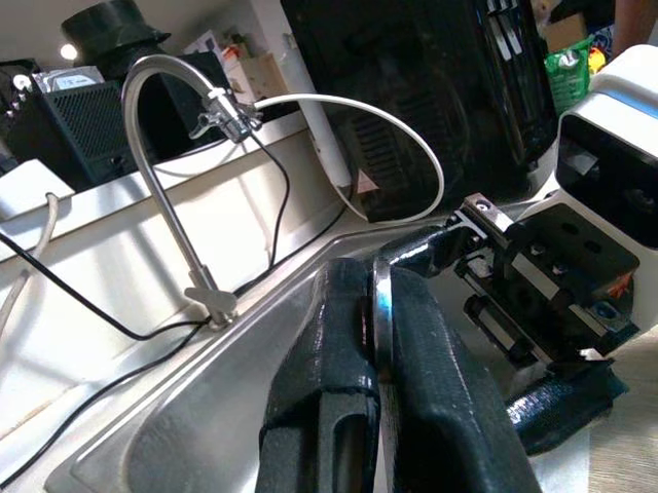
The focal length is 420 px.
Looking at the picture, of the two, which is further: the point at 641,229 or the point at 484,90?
the point at 484,90

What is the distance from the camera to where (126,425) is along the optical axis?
1.457 feet

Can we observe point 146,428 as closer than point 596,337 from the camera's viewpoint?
No

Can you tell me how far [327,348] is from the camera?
67 millimetres

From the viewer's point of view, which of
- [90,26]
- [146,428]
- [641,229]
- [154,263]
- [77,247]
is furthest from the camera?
[90,26]

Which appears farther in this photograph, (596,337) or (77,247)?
(77,247)

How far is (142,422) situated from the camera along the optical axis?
1.455ft

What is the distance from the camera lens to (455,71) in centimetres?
57.0

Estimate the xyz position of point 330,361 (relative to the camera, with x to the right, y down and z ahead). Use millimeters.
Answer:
(-1, 18, 65)

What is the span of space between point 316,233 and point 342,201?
0.381ft

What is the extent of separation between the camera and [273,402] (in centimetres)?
6.4

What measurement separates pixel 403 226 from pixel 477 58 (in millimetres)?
270

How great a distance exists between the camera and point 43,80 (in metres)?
0.594

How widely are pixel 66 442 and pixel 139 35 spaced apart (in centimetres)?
64.2

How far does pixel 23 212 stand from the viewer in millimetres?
438

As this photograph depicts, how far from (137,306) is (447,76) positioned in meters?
0.532

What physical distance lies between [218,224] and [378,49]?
0.364 meters

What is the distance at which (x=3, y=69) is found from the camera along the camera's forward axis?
0.667 meters

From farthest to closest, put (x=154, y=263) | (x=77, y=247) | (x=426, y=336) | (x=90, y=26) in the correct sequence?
(x=90, y=26), (x=154, y=263), (x=77, y=247), (x=426, y=336)

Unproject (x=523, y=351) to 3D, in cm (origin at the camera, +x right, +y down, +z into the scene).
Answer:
(8.4, 4.6, 18.5)

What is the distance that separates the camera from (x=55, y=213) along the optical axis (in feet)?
1.469

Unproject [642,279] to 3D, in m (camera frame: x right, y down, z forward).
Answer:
(0.111, 0.012, 0.151)

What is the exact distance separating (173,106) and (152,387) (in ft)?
1.427
